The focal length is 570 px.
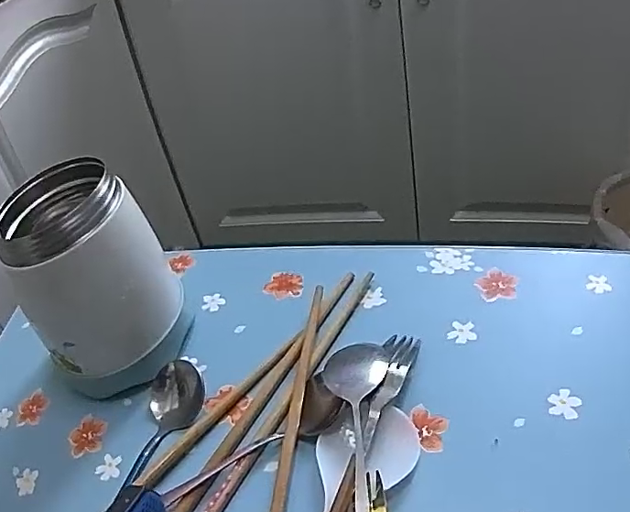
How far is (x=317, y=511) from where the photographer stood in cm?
27.1

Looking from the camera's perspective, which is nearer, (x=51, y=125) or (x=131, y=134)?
(x=51, y=125)

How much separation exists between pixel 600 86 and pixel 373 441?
756mm

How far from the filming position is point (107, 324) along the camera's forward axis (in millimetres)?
323

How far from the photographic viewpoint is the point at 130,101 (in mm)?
931

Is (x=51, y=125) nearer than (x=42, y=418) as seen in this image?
No

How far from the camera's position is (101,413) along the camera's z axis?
1.140 feet

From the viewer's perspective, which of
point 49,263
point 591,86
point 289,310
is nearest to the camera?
point 49,263

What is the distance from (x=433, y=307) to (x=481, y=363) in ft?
0.18

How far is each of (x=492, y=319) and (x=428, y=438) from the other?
9.6cm

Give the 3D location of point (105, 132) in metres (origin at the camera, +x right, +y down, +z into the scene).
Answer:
(-0.343, -0.207, 0.866)

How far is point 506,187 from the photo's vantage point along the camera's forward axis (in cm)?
96.8

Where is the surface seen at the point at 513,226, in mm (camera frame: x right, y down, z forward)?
(366, -60, 1009)

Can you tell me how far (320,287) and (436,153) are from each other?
25.13 inches

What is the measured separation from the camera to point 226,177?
1078 mm

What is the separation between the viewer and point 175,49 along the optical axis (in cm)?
90.4

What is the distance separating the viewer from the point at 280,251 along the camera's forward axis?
1.426 ft

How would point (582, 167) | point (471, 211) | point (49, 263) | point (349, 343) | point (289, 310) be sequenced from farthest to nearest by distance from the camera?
point (471, 211) → point (582, 167) → point (289, 310) → point (349, 343) → point (49, 263)

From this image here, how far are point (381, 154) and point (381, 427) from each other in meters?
0.74

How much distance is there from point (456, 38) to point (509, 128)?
183 millimetres

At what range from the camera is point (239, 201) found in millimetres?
1112

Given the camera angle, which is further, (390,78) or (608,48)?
(390,78)

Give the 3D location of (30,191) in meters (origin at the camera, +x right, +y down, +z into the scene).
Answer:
(-0.187, -0.047, 0.337)
